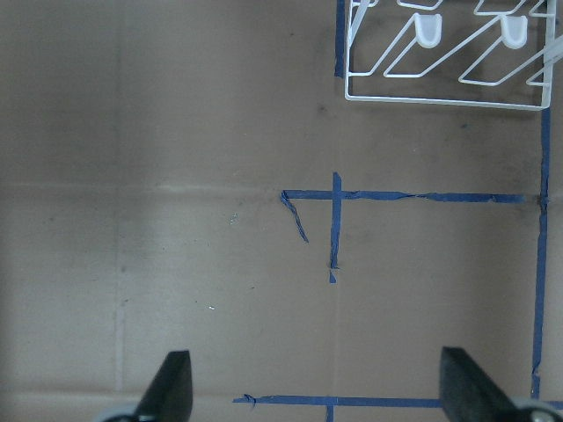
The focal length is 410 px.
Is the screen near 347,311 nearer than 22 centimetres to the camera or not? I can't spot any screen.
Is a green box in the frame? No
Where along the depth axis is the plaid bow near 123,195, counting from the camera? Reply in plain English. I can't spot any plaid bow.
